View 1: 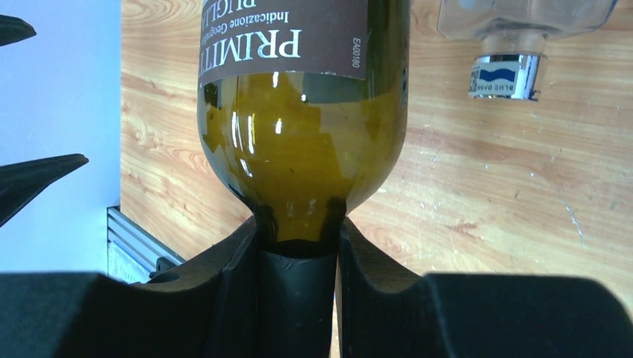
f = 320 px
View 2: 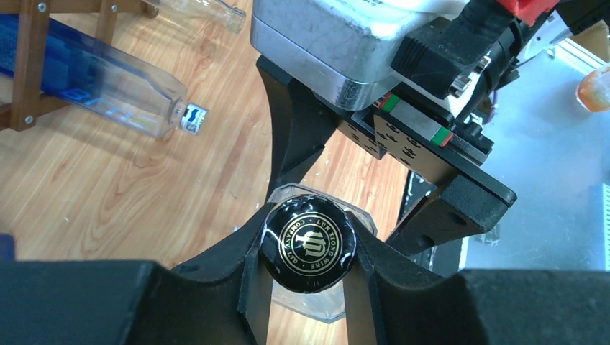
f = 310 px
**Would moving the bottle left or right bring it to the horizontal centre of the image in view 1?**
left

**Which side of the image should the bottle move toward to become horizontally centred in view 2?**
right

